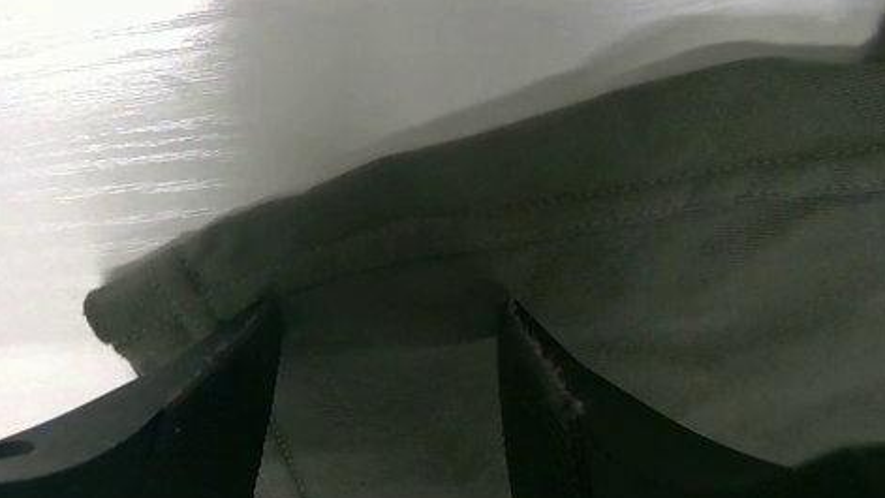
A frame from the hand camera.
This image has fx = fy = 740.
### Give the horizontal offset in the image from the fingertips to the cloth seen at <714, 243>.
Right: 0.063m.

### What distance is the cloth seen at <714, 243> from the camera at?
0.139m.

